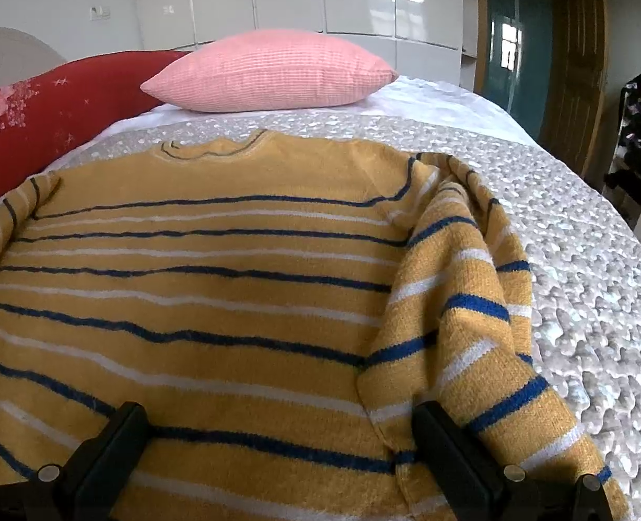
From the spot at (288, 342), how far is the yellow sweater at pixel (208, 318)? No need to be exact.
~0.04 m.

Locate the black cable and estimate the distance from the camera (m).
I can't answer that: there isn't a black cable in the photo.

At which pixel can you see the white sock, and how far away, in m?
There isn't a white sock in this view.

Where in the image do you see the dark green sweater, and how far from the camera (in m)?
I'd need a view that shows the dark green sweater, and this one doesn't.

